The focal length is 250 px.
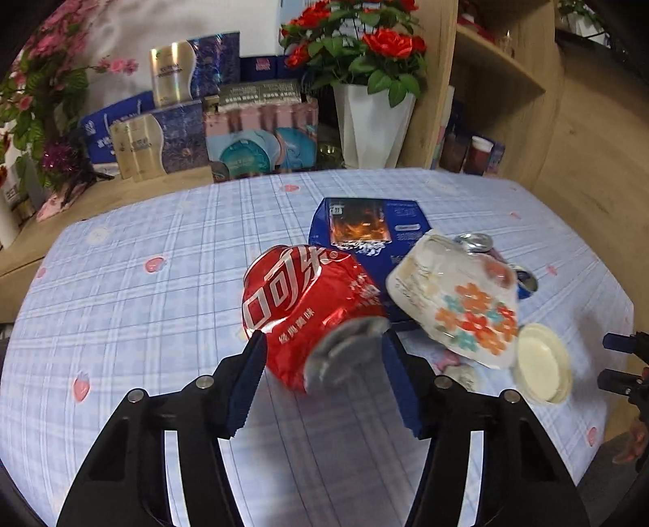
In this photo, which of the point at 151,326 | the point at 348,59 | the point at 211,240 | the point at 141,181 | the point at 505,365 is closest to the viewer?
the point at 505,365

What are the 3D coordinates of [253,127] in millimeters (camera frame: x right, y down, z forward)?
(-112, -231, 347)

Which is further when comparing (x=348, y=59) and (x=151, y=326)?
(x=348, y=59)

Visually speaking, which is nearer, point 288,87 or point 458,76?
point 288,87

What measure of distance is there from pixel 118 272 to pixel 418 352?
12.78 inches

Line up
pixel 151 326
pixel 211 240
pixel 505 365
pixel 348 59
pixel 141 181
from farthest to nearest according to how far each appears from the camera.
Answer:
pixel 141 181 > pixel 348 59 > pixel 211 240 > pixel 151 326 > pixel 505 365

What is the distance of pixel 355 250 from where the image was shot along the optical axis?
24.4 centimetres

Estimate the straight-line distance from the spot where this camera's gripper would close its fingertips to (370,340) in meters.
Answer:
0.029

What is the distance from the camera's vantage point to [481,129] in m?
0.652

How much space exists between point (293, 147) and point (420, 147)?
0.918 ft

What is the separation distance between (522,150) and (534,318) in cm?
65.8

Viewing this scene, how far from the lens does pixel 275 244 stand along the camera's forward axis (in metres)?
0.267

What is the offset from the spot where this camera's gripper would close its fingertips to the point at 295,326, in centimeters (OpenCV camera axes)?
(-1.6, -0.2, 1.1)

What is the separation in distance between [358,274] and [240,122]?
33.5 centimetres

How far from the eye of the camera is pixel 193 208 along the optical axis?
31.5cm

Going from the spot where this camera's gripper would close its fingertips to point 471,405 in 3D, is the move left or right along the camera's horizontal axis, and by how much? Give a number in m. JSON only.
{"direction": "right", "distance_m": 0.046}

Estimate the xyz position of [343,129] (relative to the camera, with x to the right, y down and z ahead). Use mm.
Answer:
(43, -285, 452)

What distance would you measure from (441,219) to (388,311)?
0.750 ft

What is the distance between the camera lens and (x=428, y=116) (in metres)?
0.411

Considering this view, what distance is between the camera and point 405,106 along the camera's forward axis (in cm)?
37.7

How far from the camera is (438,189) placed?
412mm

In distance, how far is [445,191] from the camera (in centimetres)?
41.1

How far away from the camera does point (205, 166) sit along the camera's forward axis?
0.498 meters

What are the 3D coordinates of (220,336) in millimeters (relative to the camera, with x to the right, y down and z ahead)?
(-81, 53, 183)

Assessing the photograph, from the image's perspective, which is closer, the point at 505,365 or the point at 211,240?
the point at 505,365

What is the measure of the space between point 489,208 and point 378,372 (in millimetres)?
403

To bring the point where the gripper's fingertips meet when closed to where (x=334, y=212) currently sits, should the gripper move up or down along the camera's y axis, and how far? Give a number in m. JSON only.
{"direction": "up", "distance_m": 0.095}
